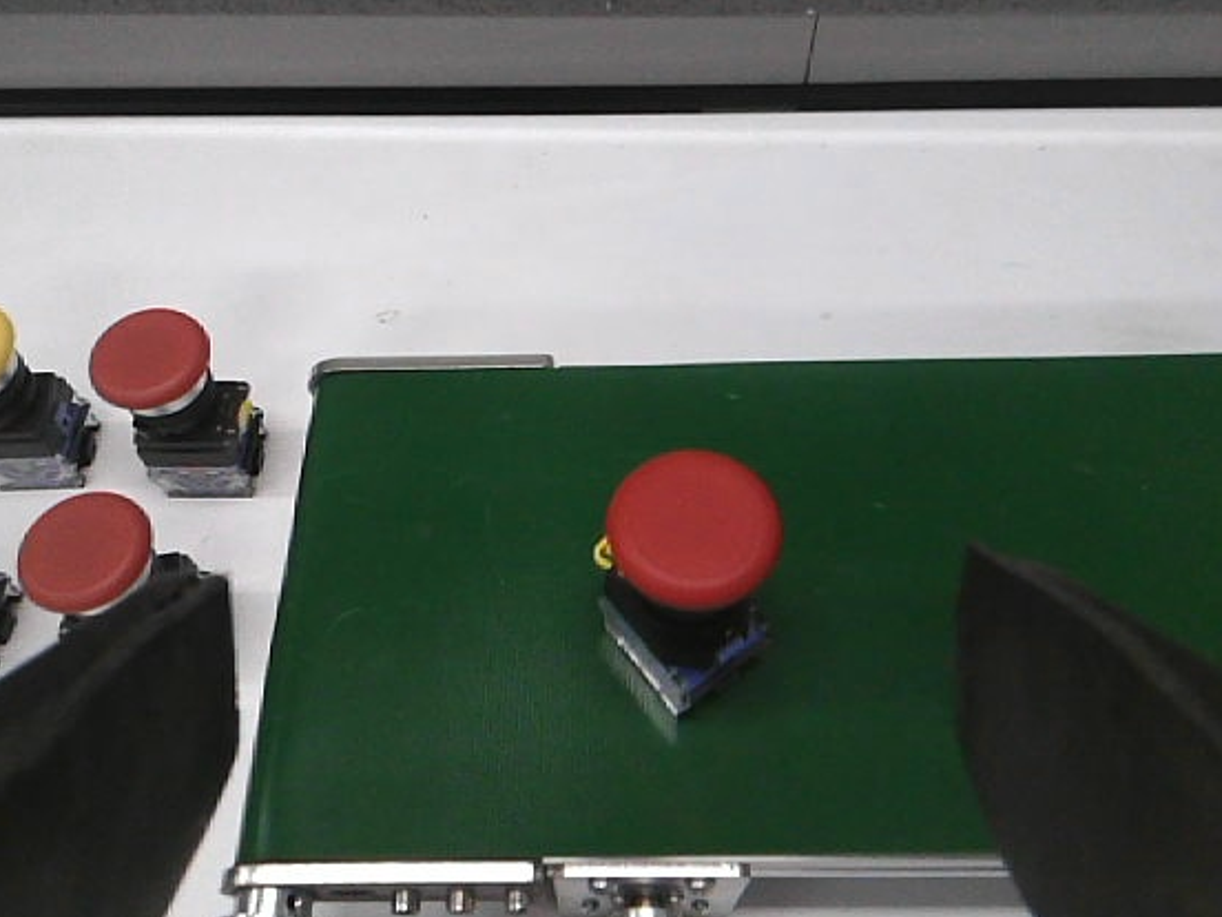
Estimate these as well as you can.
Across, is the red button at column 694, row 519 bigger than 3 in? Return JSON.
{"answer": false}
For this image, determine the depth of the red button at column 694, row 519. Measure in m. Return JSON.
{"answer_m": 0.254}
